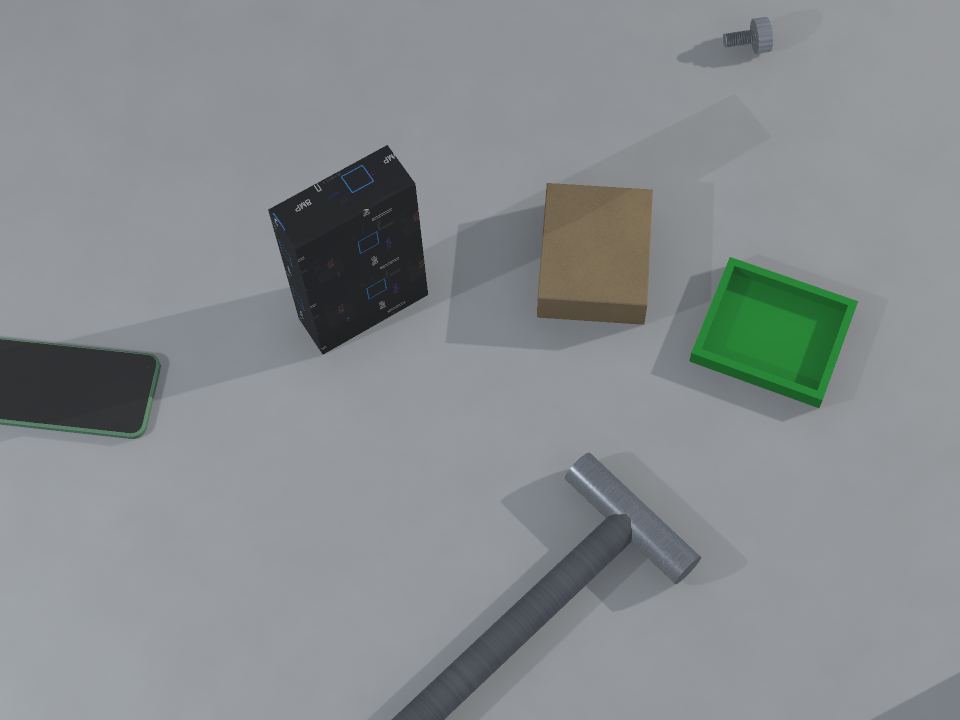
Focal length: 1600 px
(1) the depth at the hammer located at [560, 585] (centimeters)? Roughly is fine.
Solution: 111 centimeters
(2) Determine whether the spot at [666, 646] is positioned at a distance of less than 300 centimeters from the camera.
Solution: yes
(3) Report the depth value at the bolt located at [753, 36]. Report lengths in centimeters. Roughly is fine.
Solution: 132 centimeters
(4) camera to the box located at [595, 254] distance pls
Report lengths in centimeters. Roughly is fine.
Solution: 122 centimeters
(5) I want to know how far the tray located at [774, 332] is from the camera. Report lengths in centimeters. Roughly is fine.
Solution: 122 centimeters
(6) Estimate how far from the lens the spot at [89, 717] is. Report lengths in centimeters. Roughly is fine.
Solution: 111 centimeters
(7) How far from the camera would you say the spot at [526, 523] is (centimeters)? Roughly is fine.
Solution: 116 centimeters
